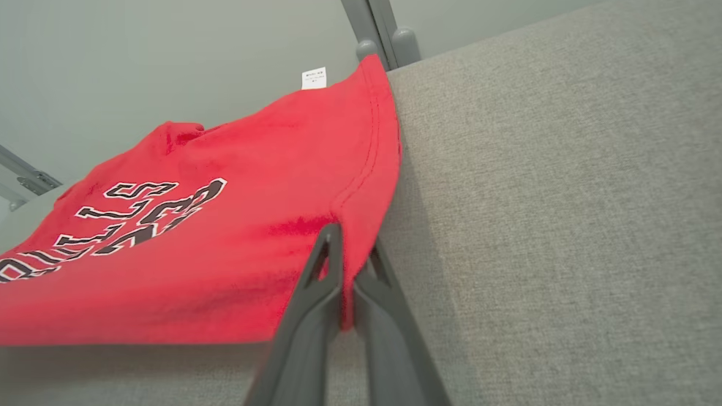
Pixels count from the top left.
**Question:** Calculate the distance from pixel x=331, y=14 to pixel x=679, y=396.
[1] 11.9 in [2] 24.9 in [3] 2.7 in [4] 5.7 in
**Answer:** 2

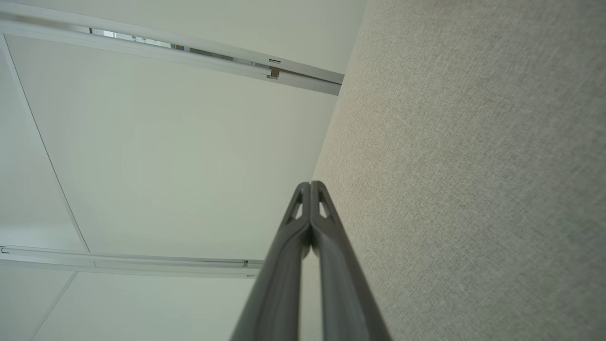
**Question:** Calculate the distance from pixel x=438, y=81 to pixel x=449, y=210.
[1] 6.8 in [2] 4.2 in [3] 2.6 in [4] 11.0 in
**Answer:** 2

